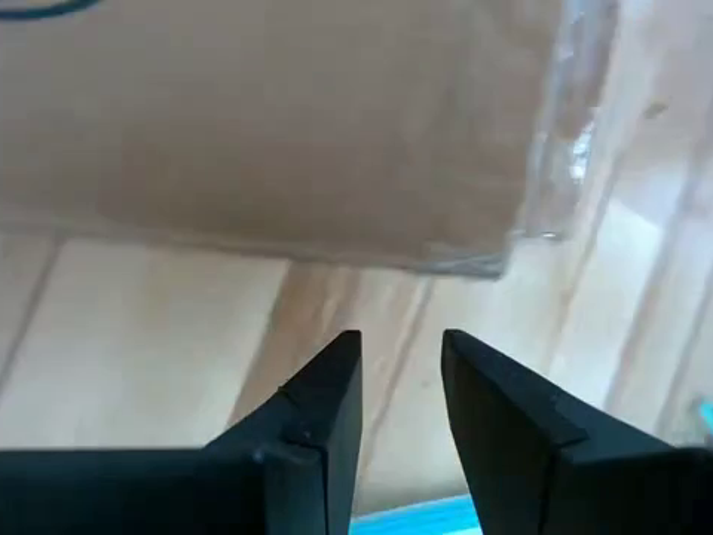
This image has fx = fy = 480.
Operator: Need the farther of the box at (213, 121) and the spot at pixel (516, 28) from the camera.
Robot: The spot at pixel (516, 28).
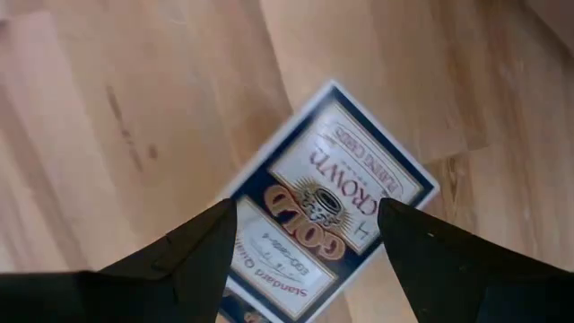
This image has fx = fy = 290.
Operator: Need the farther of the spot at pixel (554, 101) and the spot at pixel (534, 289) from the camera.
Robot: The spot at pixel (554, 101).
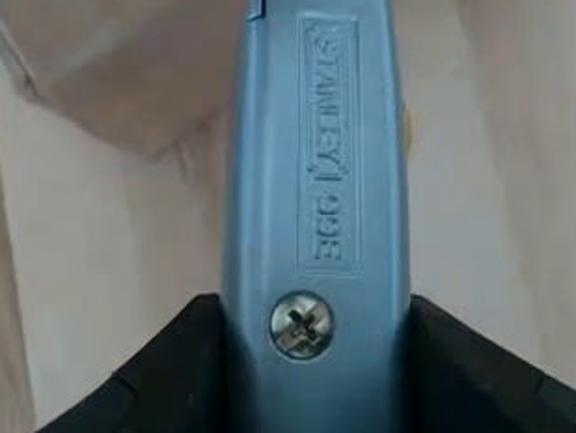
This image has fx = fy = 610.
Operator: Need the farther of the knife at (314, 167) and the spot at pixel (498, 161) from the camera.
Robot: The spot at pixel (498, 161).
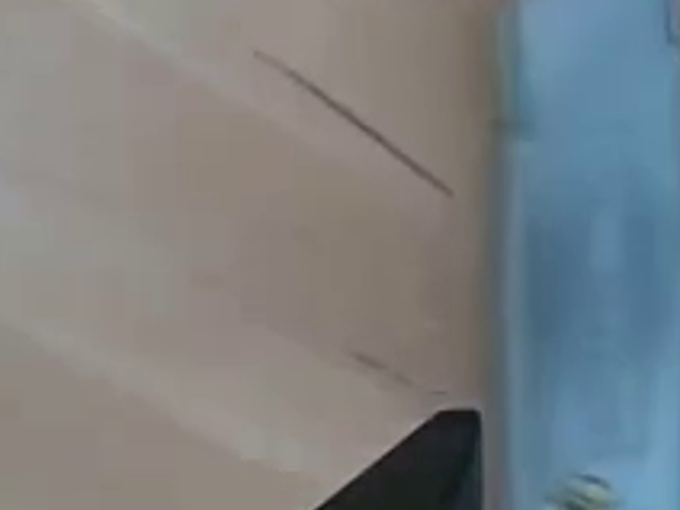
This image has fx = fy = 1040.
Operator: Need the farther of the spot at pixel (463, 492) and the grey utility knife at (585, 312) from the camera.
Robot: The grey utility knife at (585, 312).
